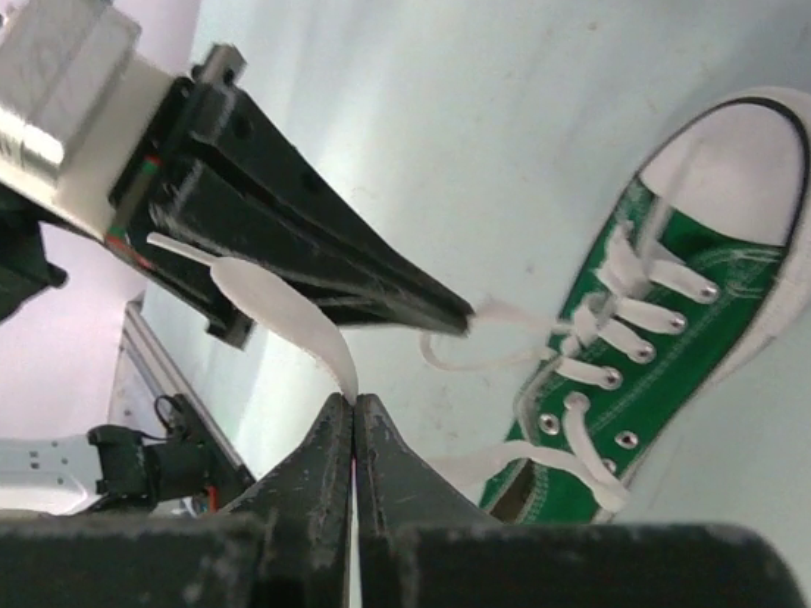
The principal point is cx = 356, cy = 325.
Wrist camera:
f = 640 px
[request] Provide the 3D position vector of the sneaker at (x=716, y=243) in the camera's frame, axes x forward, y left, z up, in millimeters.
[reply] (253, -145, 33)
